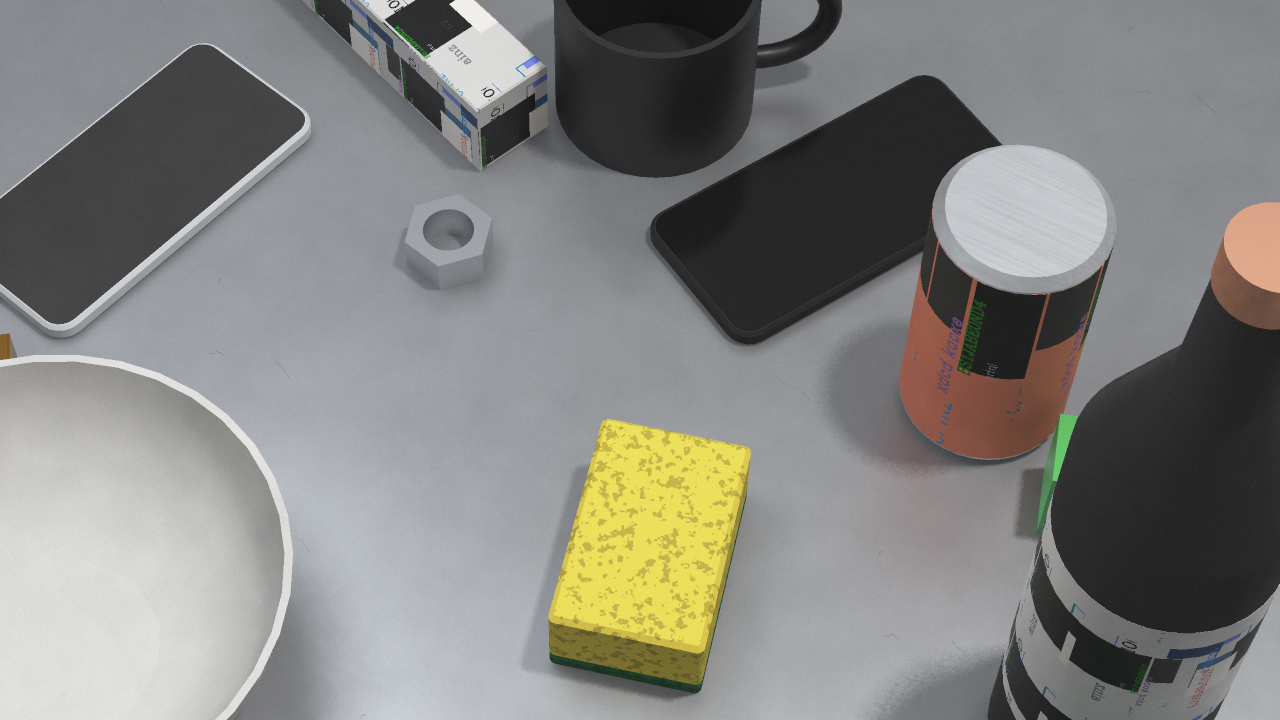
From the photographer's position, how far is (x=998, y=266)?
34.97 inches

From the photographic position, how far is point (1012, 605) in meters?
0.952

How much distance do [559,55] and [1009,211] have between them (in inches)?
8.88

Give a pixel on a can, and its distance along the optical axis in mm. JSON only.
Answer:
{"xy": [1004, 299], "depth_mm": 893}

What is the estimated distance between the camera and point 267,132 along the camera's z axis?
3.475ft

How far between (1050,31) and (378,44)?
11.56 inches

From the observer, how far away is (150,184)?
1.043 metres

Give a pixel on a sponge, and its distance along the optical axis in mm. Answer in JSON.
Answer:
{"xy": [649, 556], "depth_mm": 921}

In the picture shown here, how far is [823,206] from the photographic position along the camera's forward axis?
3.422 ft

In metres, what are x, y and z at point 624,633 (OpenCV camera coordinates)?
(-0.006, 0.098, 0.904)

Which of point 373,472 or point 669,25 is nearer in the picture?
point 373,472

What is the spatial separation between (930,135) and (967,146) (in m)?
0.016

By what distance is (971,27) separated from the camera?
1.108 metres

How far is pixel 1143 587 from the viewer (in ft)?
2.501

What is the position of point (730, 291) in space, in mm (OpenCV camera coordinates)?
(36, -28, 1019)

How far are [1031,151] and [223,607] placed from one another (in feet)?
1.112

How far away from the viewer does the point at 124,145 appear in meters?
1.054

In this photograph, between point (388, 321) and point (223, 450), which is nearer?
point (223, 450)
